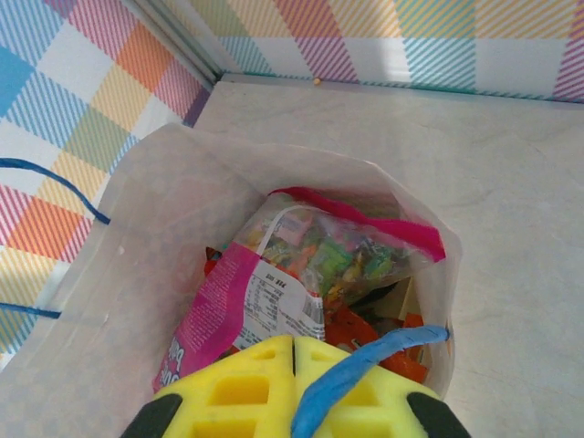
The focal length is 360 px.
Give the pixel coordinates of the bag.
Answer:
(164, 210)

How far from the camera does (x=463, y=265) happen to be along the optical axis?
405 millimetres

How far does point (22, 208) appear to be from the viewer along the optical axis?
56.2cm

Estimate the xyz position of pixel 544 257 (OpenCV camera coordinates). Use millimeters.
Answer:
(269, 39, 372)

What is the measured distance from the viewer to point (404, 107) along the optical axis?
20.11 inches

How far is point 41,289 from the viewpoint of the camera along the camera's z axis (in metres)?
0.62

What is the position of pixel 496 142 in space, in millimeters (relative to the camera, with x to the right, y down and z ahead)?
(256, -95, 436)

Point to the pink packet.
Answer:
(224, 315)

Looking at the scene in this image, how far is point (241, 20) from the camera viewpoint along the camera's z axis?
570 millimetres

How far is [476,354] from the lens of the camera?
36.9 cm

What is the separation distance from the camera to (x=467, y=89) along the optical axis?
48.7 cm

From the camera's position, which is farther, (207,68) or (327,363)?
(207,68)

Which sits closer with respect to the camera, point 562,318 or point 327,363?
point 327,363

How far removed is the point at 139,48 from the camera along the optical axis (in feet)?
2.10

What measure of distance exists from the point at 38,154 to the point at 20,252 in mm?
162

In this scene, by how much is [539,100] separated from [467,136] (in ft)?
0.30

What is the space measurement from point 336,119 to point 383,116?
0.244 feet

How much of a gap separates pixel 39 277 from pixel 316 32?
0.61 m

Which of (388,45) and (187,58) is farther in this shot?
(187,58)
